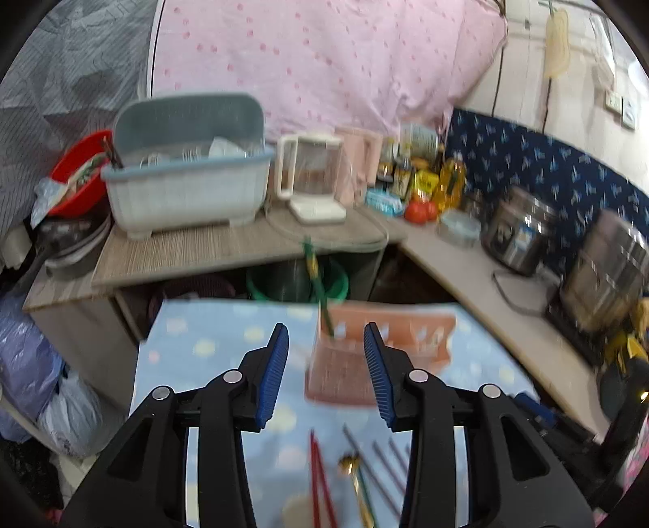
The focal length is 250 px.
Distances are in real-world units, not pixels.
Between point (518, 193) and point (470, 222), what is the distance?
0.717ft

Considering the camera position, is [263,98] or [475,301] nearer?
[475,301]

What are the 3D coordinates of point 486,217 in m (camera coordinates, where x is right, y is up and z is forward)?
(0.670, 0.194, 0.869)

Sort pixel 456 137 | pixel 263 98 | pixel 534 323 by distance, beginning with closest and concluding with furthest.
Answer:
1. pixel 534 323
2. pixel 263 98
3. pixel 456 137

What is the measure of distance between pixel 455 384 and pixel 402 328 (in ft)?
0.621

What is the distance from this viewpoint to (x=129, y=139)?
1.423 feet

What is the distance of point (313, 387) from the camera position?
304 mm

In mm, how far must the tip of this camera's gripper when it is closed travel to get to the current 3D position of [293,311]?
343

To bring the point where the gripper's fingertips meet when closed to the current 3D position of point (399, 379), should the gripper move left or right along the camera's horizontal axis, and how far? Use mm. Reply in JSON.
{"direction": "right", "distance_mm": 26}

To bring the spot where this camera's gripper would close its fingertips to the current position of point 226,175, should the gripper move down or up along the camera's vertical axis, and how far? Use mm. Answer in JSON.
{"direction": "up", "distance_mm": 217}

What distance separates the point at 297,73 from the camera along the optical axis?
61.3 cm

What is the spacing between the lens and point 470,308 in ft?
1.697

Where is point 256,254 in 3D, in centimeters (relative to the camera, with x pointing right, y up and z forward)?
(-14.0, 2.0, 49.7)

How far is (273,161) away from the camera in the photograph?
1.950 feet

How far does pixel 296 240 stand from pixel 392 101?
0.768 metres

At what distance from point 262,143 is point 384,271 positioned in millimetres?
598

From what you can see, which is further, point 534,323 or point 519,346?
point 534,323

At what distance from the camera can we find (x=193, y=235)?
0.511 m

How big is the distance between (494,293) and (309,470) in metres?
0.608

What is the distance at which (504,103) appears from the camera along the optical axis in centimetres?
77.5

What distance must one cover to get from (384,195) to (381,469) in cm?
84.7

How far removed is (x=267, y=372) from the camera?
0.082 metres

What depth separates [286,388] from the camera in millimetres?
329

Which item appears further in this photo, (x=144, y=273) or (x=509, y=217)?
(x=509, y=217)

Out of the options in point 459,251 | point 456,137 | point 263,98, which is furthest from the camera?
point 456,137

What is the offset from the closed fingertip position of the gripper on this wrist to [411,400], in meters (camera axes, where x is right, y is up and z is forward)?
(0.028, -0.010, -0.061)

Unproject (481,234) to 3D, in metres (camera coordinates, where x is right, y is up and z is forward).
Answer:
(0.636, 0.121, 0.871)
